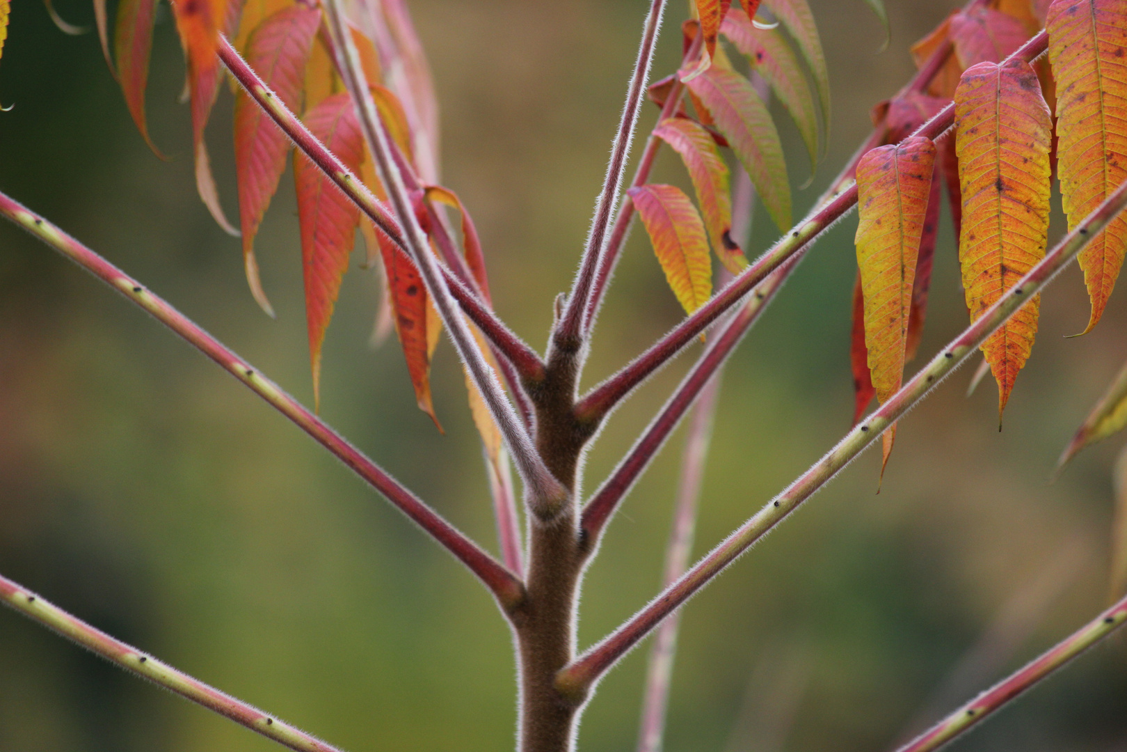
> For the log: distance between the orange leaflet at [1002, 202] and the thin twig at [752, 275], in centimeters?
Approximately 6 cm.
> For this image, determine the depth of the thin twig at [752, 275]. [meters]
It's 0.28 m away.
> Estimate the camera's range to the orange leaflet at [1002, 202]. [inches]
Roughly 11 in.
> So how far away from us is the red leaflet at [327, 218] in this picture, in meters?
About 0.33 m from the camera.
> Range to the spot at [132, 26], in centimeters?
34 cm, roughly.
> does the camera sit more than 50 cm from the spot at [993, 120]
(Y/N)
N.
